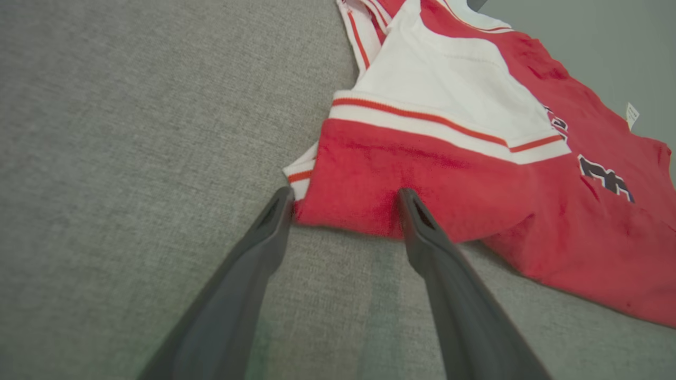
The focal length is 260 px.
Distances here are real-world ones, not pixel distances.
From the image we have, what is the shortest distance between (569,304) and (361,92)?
0.17 m

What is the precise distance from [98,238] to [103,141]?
0.04m

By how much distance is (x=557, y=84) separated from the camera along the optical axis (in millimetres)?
255

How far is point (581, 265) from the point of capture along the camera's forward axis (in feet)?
0.47

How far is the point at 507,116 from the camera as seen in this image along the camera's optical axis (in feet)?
0.53

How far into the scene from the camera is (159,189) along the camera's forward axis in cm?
9.0

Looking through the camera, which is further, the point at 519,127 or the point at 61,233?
the point at 519,127

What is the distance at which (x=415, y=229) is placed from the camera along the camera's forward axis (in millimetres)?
83

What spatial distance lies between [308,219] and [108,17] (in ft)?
0.42

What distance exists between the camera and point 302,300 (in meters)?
0.09

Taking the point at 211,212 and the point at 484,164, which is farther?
the point at 484,164

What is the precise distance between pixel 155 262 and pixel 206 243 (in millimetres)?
16

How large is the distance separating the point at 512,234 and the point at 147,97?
0.572 ft

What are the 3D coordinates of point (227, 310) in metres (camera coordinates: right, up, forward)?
(-0.027, -0.031, 0.061)

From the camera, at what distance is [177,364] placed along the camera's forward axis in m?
0.05

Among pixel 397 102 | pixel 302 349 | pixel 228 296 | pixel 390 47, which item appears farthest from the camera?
pixel 390 47

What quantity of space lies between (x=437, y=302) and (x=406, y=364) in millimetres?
48

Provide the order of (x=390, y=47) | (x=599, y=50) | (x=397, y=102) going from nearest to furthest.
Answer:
(x=397, y=102) < (x=390, y=47) < (x=599, y=50)

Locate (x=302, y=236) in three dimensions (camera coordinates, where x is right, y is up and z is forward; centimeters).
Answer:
(-1.5, -2.2, 10.2)

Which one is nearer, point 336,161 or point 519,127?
point 336,161

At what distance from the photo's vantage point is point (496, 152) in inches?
5.03

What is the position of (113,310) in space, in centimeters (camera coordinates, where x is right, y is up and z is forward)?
(-6.9, -4.0, 7.4)

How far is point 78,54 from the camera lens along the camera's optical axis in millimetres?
98
